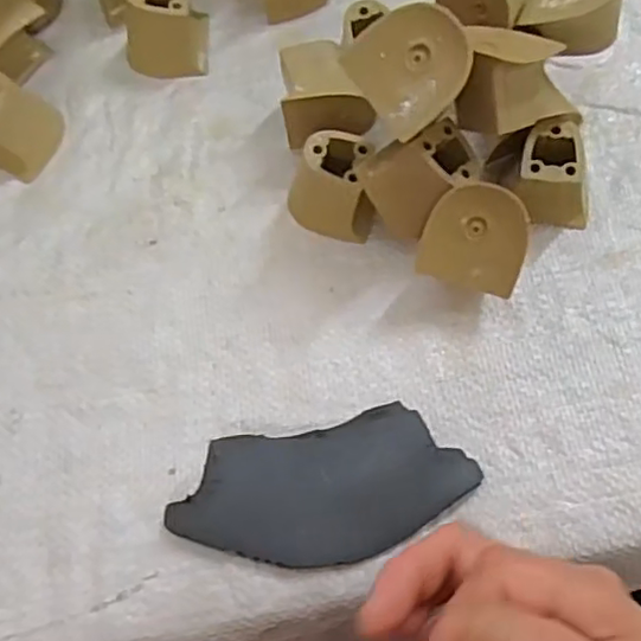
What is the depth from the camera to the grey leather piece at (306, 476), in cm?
30.5
